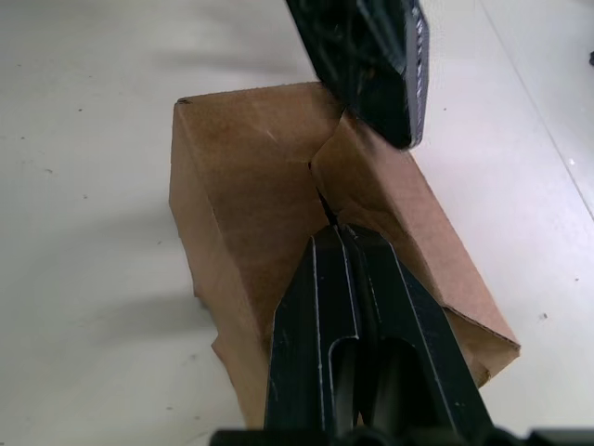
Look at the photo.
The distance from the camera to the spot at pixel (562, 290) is 8.1 inches.
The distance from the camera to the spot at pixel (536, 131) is 10.0 inches.
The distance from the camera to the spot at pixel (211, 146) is 3.9 inches.
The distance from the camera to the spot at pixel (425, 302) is 2.6 inches.
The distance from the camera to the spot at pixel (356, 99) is 3.8 inches.
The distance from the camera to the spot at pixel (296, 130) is 4.3 inches.
